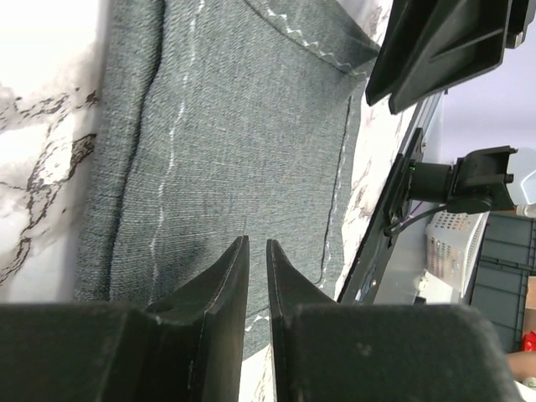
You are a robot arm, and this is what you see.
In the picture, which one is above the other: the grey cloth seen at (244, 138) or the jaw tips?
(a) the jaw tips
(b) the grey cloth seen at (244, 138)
b

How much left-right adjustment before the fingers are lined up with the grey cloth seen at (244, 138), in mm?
left 8 millimeters

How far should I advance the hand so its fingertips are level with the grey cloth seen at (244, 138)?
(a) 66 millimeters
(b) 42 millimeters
a

